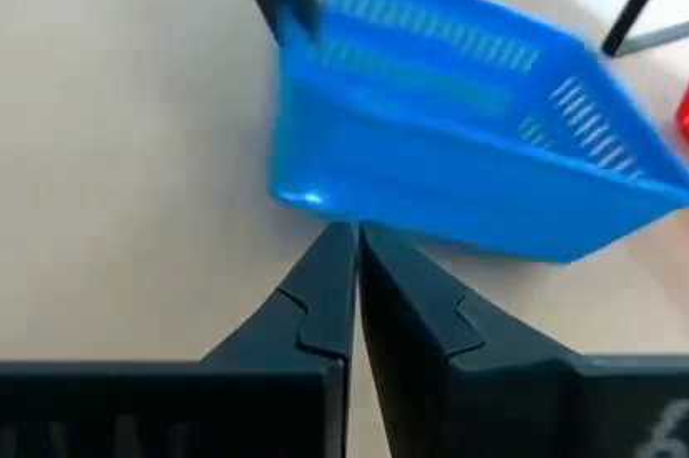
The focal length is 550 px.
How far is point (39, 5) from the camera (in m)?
0.303
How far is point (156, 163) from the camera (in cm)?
23.8
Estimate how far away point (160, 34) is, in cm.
29.9
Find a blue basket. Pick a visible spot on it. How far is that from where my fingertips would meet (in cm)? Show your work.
Where the fingertips would meet: at (371, 258), depth ≈ 10.9 cm
Blue basket: at (478, 170), depth ≈ 16.9 cm
Ahead = object depth − fingertip depth = 16.9 − 10.9 = 6.0 cm
Right of the fingertips ≈ 3.9 cm
Down from the fingertips ≈ -1.7 cm
Straight-line distance = √(ahead² + right² + down²) = √(6.0² + 3.9² + (-1.7)²) = 7.4 cm
